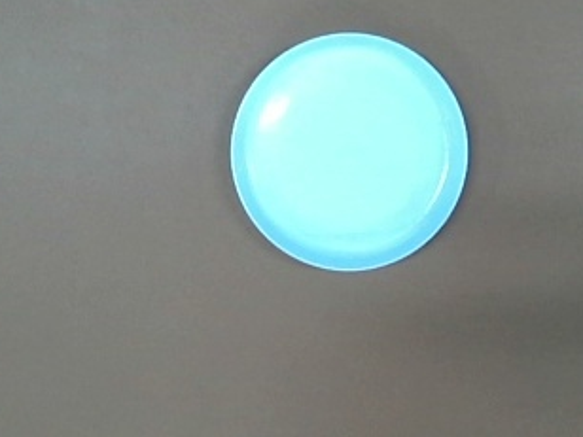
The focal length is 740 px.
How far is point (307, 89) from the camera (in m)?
0.58
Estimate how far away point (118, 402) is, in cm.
61.6
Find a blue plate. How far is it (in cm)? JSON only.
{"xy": [349, 144], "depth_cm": 58.8}
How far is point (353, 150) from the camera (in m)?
0.59
